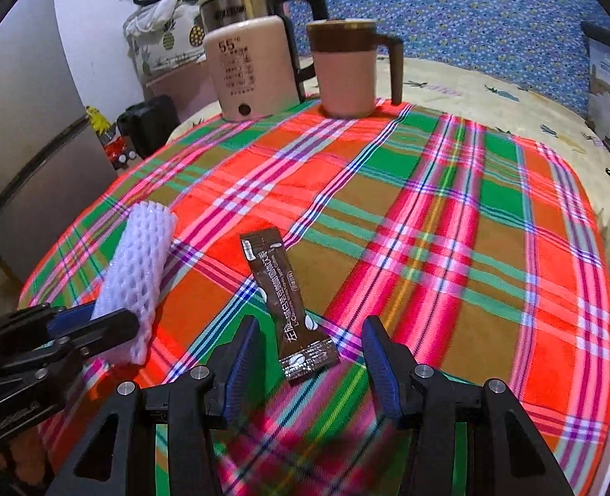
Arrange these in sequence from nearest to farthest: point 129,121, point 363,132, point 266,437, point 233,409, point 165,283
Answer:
point 233,409 < point 266,437 < point 165,283 < point 363,132 < point 129,121

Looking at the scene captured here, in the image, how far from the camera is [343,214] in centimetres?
17.9

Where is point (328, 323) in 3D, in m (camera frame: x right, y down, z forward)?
(0.012, 0.038, 0.127)

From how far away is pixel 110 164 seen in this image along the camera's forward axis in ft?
2.030

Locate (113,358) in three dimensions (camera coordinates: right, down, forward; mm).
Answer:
(-114, 64, 112)

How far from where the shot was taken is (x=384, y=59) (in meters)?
0.940

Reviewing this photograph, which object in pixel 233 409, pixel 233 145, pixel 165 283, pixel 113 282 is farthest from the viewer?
pixel 233 145

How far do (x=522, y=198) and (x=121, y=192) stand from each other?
1.472 ft

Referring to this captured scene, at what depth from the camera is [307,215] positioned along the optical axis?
0.184m

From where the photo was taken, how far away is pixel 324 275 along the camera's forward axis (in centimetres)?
14.8

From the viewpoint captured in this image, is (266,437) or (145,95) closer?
(266,437)

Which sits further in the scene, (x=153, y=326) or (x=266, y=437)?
(x=153, y=326)

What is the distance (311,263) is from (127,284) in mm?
112

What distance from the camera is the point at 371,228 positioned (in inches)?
6.57

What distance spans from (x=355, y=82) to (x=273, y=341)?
0.294 metres

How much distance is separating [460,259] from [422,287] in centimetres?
3.4

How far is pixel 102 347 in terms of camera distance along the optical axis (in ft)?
0.310

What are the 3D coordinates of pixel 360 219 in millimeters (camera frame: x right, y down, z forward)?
(37, -19, 173)

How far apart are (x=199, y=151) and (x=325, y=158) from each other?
17.1 cm

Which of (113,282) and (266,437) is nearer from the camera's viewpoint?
(266,437)

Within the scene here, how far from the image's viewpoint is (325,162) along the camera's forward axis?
228 mm

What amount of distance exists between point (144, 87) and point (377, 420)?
148.8 cm

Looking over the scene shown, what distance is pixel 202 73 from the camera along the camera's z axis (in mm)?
823
